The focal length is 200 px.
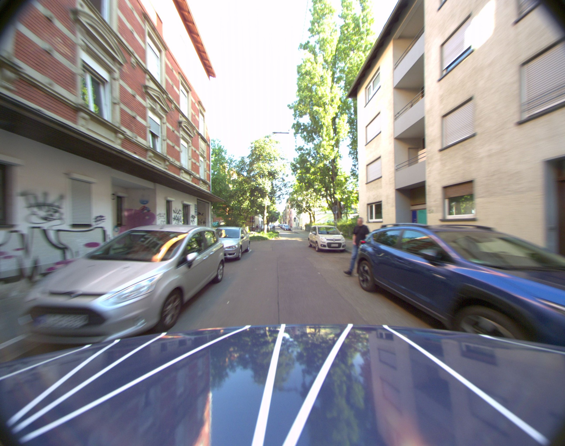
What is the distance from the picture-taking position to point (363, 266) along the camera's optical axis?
4952mm

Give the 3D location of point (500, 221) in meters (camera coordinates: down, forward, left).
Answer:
(-0.10, 5.76, -6.30)

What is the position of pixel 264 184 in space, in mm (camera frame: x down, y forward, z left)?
(-4417, 21569, 2093)

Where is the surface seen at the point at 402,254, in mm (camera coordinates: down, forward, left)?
(534, 3563, -2138)

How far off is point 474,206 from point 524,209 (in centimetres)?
168

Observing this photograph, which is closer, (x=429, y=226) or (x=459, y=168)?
(x=459, y=168)

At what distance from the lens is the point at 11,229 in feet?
13.6

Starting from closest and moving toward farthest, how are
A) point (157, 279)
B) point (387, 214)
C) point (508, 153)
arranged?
point (157, 279) → point (508, 153) → point (387, 214)

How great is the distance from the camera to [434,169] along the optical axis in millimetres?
8086

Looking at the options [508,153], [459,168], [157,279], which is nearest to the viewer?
[157,279]

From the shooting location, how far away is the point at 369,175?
13822 mm

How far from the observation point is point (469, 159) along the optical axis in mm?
6607

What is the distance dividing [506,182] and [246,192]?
1957 centimetres

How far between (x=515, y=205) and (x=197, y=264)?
8270 mm

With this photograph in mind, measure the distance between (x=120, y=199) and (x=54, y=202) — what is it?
383cm

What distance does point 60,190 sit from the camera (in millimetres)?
5096

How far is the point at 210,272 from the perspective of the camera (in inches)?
186

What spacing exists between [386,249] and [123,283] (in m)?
4.78

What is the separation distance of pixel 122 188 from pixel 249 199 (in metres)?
15.8

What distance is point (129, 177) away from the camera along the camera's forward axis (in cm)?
741

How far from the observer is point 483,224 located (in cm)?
625

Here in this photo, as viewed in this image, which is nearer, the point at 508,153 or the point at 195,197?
the point at 508,153
